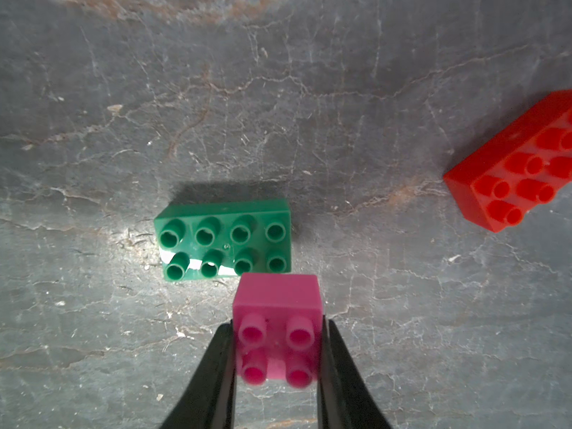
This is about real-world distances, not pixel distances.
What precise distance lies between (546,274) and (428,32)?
0.16 meters

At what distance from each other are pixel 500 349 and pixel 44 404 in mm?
324

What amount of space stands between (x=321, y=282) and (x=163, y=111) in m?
0.12

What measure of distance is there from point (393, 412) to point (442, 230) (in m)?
0.14

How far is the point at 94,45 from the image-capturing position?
3.90 inches

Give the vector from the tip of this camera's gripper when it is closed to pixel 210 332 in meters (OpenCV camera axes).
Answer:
(-0.044, 0.023, 0.058)

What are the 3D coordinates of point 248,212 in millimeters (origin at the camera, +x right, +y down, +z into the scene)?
(-18, -1, 114)

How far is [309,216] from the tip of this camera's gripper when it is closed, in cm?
6.4

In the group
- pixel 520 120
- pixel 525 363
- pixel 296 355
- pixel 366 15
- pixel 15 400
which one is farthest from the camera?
pixel 525 363

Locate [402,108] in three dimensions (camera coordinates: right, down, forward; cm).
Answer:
(5.8, -5.0, 12.3)

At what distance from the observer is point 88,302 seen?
0.14m

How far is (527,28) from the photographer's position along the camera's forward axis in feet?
0.39

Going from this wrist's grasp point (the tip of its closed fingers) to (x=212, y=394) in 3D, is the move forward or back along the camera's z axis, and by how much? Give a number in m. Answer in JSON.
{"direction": "back", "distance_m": 0.033}

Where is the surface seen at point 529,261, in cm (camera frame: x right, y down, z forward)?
(15.4, 2.8, 16.3)

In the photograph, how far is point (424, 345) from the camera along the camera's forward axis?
6.98 inches

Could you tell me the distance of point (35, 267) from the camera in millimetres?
128

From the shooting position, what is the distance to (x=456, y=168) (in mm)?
135

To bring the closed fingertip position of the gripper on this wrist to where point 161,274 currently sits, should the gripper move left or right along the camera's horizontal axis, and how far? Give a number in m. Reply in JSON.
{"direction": "left", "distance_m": 0.068}

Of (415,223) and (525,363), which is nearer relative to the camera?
(415,223)

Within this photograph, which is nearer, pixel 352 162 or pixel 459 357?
pixel 352 162

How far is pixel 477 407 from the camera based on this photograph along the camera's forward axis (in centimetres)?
20.5

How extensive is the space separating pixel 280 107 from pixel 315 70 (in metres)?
0.02

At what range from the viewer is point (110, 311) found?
0.465 feet

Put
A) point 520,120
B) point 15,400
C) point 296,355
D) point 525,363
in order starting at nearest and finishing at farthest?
point 296,355 < point 520,120 < point 15,400 < point 525,363

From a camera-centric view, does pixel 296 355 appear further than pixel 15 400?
No

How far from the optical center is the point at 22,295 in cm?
13.2

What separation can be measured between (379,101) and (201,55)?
0.09m
